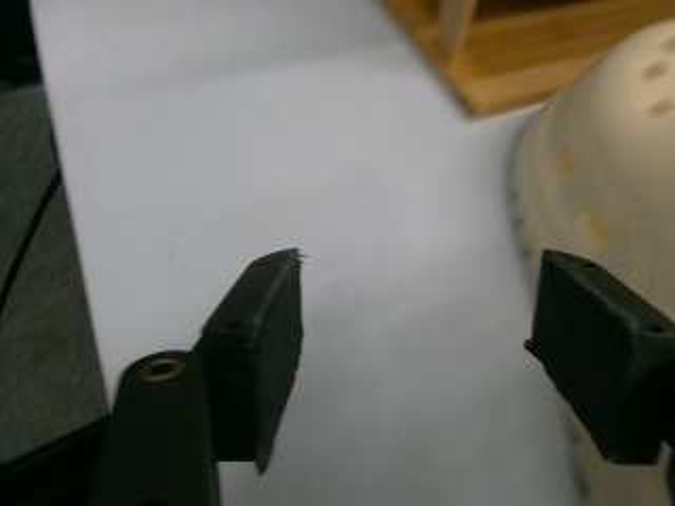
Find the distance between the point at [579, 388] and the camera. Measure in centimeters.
8.1 centimetres

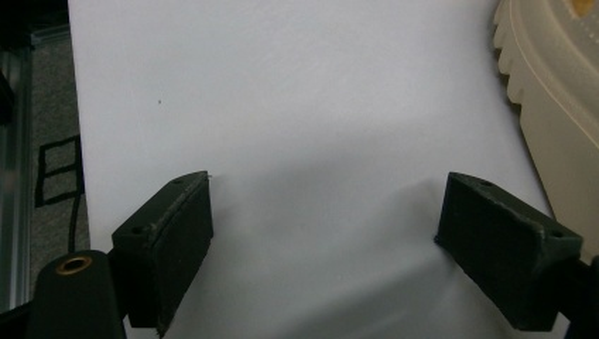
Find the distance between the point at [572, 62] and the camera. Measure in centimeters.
10.3 centimetres

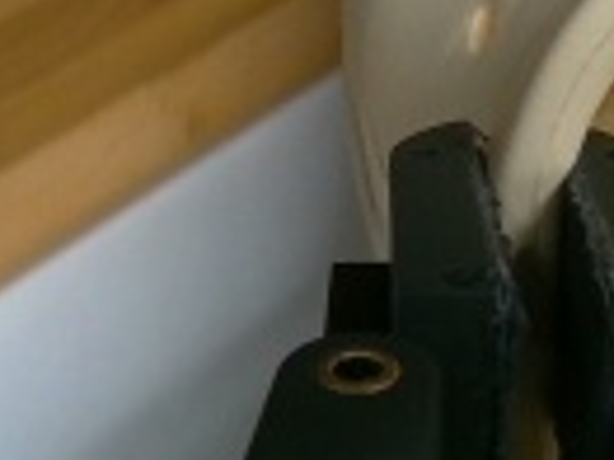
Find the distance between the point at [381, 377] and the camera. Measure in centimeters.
7.1 centimetres

